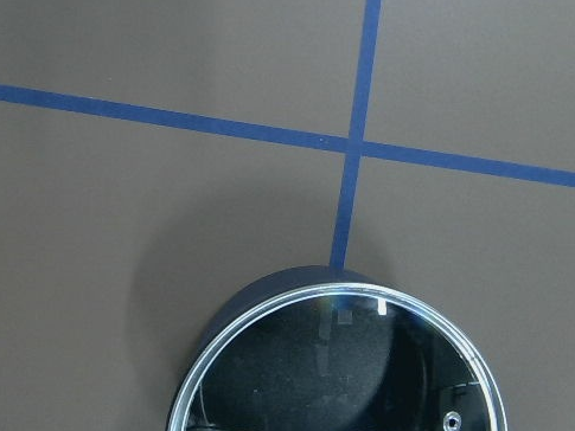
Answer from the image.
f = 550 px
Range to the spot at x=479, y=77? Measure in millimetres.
367
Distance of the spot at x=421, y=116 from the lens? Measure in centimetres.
37
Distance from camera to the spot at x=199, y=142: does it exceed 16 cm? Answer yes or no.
Yes
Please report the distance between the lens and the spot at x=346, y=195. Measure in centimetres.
36
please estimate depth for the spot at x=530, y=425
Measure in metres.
0.39
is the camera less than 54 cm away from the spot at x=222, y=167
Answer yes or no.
Yes
